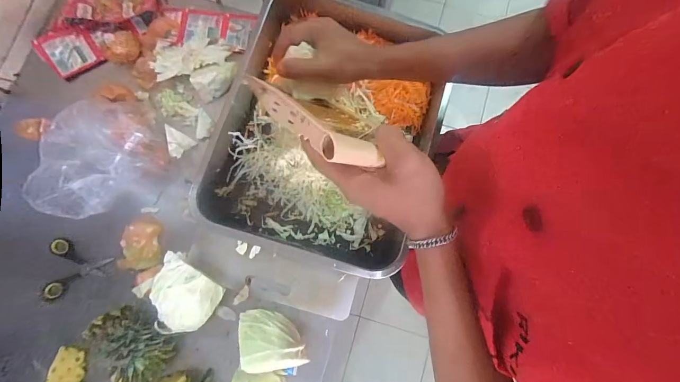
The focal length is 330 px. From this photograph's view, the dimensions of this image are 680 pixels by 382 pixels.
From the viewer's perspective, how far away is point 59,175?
44.5 centimetres

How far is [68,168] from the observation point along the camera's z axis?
1.494 ft

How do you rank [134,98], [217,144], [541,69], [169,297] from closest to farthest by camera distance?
[541,69]
[169,297]
[217,144]
[134,98]

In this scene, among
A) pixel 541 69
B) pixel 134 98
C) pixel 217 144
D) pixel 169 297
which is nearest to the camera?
pixel 541 69

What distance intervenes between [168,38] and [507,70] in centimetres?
58.2

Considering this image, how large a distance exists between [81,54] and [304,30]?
47.1 cm

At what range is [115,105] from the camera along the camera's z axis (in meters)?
0.542

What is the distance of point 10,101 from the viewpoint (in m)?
0.598

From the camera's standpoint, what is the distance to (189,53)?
1.998 feet

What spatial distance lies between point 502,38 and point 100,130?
0.578m

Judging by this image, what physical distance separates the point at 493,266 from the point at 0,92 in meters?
0.820

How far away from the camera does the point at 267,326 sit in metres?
0.538

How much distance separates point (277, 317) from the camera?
1.797 ft

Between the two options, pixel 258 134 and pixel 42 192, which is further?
pixel 258 134

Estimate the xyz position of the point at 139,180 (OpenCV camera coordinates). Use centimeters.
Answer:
(-30.8, -1.6, 51.3)

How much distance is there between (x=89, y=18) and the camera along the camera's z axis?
61.3cm

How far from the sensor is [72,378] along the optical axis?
1.669ft

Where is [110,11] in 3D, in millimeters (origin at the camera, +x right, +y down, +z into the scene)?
(-420, -328, 613)

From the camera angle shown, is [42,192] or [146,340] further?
[146,340]

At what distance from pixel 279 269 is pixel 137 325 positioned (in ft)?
0.729

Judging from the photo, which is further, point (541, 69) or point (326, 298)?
point (326, 298)

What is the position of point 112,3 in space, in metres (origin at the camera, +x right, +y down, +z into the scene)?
(-0.424, -0.349, 0.623)

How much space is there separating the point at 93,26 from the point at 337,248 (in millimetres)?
595
